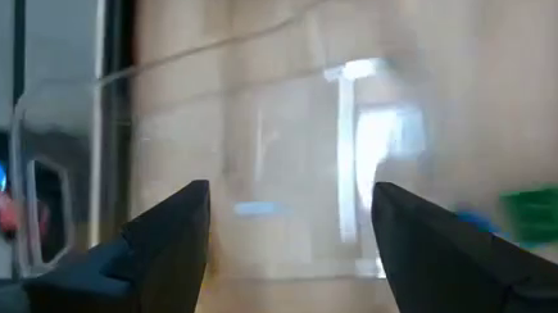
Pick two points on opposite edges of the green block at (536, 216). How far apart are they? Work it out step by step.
Real size ≈ 2.7 cm
Edge pixels: (534, 190), (539, 242)
Apparent size = √((539 − 534)² + (242 − 190)²) = 52 px
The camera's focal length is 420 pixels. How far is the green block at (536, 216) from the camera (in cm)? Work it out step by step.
Depth = focal length × real size / apparent size = 420 × 2.7 / 52 = 21.8 cm
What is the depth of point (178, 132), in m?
0.342
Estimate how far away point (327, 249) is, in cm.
28.5
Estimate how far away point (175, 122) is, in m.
0.344
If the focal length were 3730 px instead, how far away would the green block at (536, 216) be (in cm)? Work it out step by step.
Depth = focal length × real size / apparent size = 3730 × 2.7 / 52 = 193.7 cm
